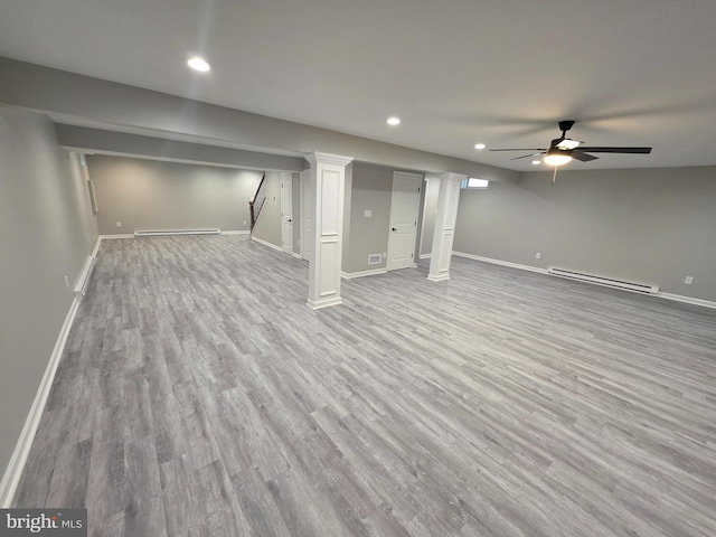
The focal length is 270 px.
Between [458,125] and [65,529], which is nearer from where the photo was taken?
[65,529]

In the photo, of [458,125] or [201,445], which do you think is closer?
[201,445]

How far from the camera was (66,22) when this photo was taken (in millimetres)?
1365

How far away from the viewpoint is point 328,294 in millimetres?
4016

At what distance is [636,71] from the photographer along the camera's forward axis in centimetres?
154

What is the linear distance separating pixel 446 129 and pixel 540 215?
491 centimetres

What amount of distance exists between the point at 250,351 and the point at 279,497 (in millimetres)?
1496

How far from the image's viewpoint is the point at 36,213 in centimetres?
240

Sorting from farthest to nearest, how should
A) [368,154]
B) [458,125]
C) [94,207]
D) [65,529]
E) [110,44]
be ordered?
1. [94,207]
2. [368,154]
3. [458,125]
4. [110,44]
5. [65,529]

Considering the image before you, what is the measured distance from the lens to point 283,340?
294 cm

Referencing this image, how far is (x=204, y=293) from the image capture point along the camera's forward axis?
4102mm

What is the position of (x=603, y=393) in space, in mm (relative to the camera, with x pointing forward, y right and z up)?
(2383, 2203, -1119)

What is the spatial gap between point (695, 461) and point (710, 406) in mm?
952

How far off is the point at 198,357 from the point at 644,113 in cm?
445

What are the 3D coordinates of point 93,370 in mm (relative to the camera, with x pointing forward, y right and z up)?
(2283, -2274, -880)

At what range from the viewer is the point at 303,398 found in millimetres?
2109

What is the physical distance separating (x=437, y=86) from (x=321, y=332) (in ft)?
8.62

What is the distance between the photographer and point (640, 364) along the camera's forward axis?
287cm

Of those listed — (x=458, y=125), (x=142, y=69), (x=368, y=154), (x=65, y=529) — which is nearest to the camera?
(x=65, y=529)

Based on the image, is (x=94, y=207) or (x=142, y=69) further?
(x=94, y=207)

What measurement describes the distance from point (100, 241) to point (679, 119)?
1083cm

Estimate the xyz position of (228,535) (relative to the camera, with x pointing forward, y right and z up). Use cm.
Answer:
(123, -60, -123)

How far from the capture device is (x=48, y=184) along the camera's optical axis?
2916 millimetres
